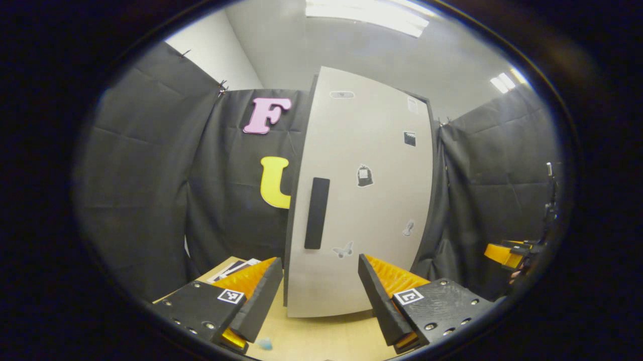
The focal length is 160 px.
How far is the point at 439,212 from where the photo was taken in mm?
852

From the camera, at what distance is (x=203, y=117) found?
35.34 inches

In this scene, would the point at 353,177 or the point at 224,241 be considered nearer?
the point at 353,177

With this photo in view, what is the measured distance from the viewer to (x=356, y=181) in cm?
37.8

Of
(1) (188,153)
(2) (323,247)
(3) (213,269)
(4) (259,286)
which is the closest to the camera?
(4) (259,286)

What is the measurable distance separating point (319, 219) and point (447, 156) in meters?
1.138

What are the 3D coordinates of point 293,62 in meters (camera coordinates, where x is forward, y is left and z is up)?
(2.107, 0.501, 2.507)

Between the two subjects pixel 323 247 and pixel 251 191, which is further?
pixel 251 191

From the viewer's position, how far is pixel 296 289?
36.7 cm

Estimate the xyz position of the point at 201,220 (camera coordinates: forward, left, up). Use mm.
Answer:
(843, 804, -285)

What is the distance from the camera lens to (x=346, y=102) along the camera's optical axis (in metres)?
0.393

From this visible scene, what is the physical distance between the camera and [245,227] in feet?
2.907

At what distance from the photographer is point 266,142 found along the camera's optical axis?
100.8cm

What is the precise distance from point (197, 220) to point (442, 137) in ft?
6.322

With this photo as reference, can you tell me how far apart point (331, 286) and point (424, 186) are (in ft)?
1.366

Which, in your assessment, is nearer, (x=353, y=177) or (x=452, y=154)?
(x=353, y=177)

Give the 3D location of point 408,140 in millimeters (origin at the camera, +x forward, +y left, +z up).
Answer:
(391, -247, 137)

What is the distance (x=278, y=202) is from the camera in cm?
91.4

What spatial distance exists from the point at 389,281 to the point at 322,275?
34.8 cm

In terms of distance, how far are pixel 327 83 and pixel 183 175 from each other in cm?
108.0

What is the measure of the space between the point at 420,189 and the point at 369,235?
20.5 centimetres

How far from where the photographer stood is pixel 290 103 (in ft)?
3.510

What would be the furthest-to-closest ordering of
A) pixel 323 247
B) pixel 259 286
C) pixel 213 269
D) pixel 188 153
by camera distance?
pixel 188 153
pixel 213 269
pixel 323 247
pixel 259 286
